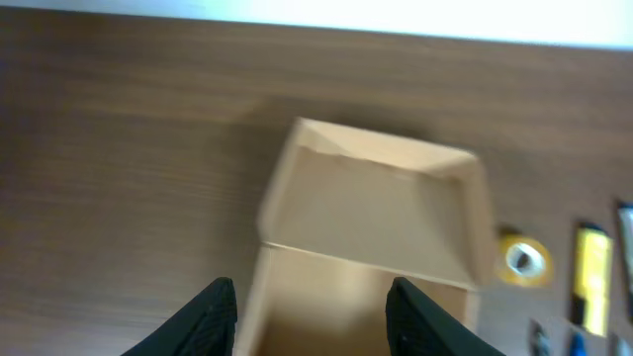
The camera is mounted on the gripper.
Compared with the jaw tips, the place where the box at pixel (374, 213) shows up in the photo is higher.
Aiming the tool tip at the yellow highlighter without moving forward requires 30 centimeters right and 20 centimeters down.
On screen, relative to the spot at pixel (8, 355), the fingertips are higher.
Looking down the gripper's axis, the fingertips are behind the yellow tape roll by 21 centimeters.
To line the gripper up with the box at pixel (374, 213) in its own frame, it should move 6 centimeters right and 10 centimeters down.
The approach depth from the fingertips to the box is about 21 centimeters.
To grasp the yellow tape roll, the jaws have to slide right.
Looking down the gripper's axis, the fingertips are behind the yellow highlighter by 19 centimeters.
